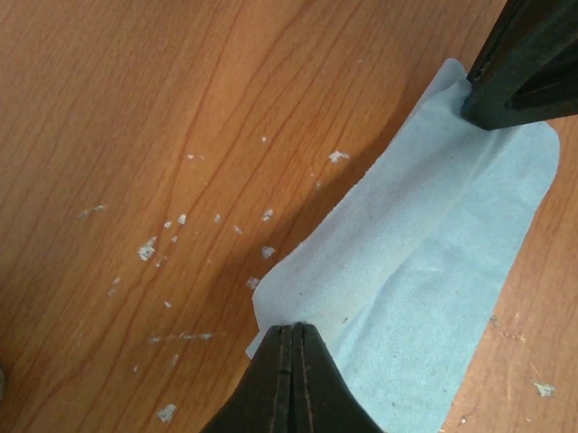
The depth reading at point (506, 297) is 0.133 m.
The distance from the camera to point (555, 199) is 0.140 m.
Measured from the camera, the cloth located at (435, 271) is 0.131 m away.
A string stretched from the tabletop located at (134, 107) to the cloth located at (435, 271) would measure 0.130 m.
